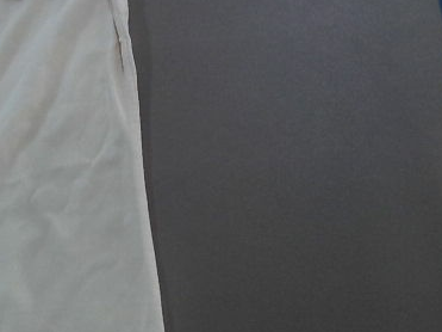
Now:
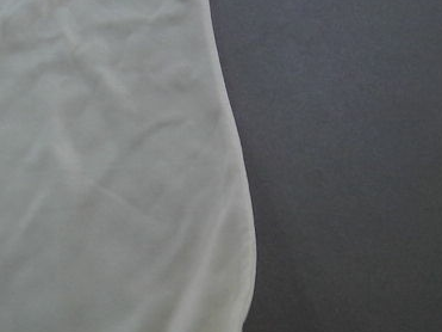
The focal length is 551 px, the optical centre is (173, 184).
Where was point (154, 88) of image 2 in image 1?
[93, 232]
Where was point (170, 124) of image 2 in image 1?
[105, 266]
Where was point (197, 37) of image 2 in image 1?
[129, 182]
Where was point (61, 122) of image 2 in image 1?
[19, 265]
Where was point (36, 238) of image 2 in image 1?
out of view
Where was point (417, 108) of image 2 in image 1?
[304, 249]
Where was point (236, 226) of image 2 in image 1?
out of view
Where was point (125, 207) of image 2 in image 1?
out of view
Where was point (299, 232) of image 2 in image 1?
out of view
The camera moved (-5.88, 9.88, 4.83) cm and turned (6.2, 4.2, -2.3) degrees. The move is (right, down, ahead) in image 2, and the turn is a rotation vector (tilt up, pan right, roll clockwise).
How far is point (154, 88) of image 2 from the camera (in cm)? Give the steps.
Same point in image 1: (93, 232)
Lens distortion: small
With the camera's turn undone = (93, 232) rotated by (-6.2, -4.2, 2.3) degrees = (47, 290)
Parallax in y = 290 - 88 = 202 px
Pixels from centre = 290 - 184 = 106 px
Depth = (focal length * move down - pixels from centre * move ahead) / parallax = (551 * 9.88 - 106 * 4.83) / 202 = (5443.88 - 511.98) / 202 = 4931.9 / 202 = 24.4 cm
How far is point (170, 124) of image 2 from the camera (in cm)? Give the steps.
Same point in image 1: (105, 266)
Lens distortion: small
With the camera's turn undone = (105, 266) rotated by (-6.2, -4.2, 2.3) degrees = (57, 326)
Parallax in y = 326 - 124 = 202 px
Pixels from centre = 326 - 184 = 142 px
Depth = (focal length * move down - pixels from centre * move ahead) / parallax = (551 * 9.88 - 142 * 4.83) / 202 = (5443.88 - 685.86) / 202 = 4758.02 / 202 = 23.6 cm
